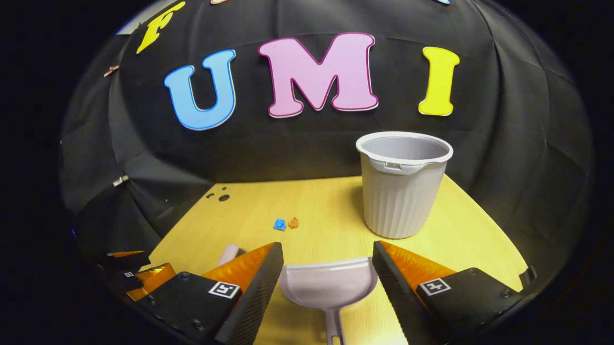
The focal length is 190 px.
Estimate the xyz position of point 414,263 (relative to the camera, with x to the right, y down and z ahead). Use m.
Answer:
(0.070, 0.071, 0.091)

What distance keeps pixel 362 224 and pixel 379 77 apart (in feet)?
1.71

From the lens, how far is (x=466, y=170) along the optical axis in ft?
2.06

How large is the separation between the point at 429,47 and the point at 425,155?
1.490ft

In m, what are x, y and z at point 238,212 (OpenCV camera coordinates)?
(-0.244, 0.160, 0.594)

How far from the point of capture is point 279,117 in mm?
591

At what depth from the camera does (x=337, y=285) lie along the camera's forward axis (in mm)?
294

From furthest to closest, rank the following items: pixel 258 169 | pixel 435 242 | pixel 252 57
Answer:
1. pixel 258 169
2. pixel 252 57
3. pixel 435 242

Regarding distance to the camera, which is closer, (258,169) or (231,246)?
(231,246)

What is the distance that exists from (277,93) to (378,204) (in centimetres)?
48.0

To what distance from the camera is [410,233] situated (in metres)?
0.36

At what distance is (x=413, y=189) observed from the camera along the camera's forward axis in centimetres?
29.7

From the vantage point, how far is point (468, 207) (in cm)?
39.4

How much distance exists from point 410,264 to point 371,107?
1.865 ft

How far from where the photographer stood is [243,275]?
0.09m

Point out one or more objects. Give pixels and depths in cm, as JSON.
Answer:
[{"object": "dustpan", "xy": [327, 286], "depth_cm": 29.5}, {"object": "ribbed garbage bin", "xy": [402, 184], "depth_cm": 30.2}]

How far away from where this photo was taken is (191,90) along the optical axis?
505 millimetres

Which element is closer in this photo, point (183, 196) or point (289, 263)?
point (289, 263)
